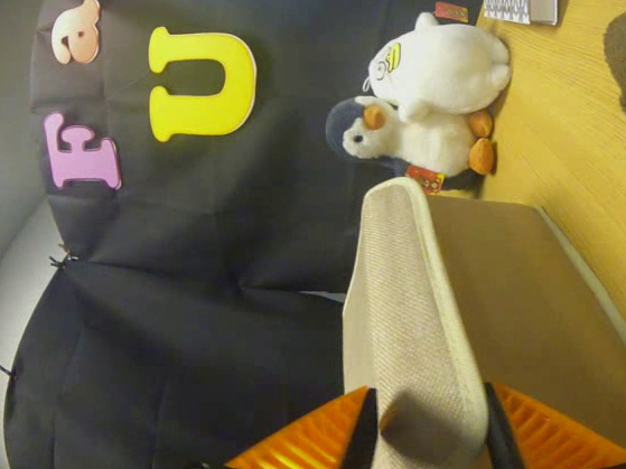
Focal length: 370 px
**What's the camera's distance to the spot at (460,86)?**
38.6 cm

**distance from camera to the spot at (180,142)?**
90.1 cm

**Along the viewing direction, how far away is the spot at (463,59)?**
37.1 cm

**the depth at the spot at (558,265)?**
22.4 cm

